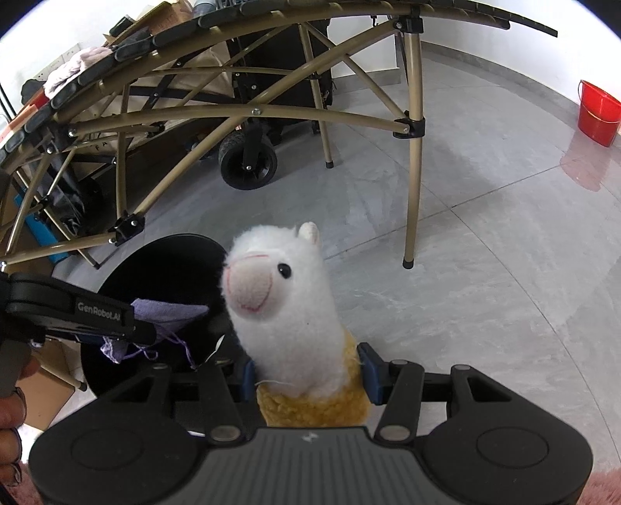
1. Say which is more distant from the camera: pixel 515,347 or pixel 92,173.
pixel 92,173
2. Say which is more distant from the camera: pixel 536,319 or pixel 165,408.
pixel 536,319
3. Say which is more distant from the camera: pixel 470,350 or pixel 273,172.
pixel 273,172
4. Tell me the distance from the camera to pixel 491,230. Measure in mm. Number only.
594
